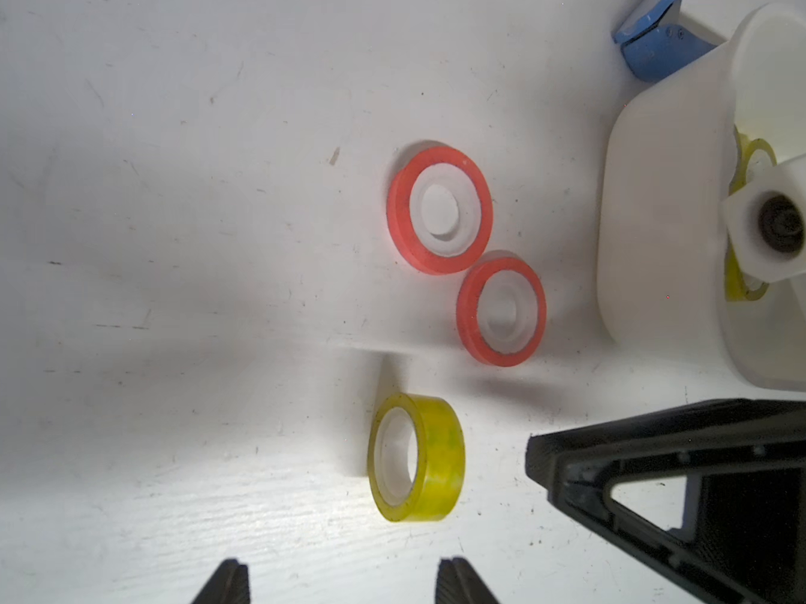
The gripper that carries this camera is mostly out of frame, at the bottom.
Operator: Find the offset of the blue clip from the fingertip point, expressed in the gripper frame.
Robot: right by 174 millimetres; up by 126 millimetres; forward by 205 millimetres
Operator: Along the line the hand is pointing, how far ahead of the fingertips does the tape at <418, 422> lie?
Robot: ~63 millimetres
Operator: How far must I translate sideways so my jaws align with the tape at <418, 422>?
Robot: right by 27 millimetres
